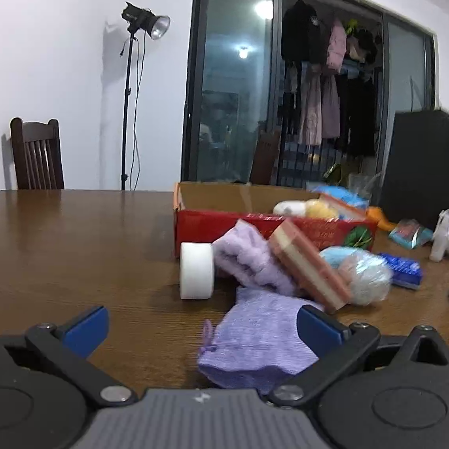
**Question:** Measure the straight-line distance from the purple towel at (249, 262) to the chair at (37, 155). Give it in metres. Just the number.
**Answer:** 1.004

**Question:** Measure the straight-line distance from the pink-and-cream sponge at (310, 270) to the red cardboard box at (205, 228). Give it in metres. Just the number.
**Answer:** 0.164

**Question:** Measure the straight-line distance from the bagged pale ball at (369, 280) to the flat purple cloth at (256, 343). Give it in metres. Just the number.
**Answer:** 0.169

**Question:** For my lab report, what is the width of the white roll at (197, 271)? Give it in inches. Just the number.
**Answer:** 1.4

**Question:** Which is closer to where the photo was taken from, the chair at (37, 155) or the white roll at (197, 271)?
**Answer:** white roll

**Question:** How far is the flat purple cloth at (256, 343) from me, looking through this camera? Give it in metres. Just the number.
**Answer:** 0.203

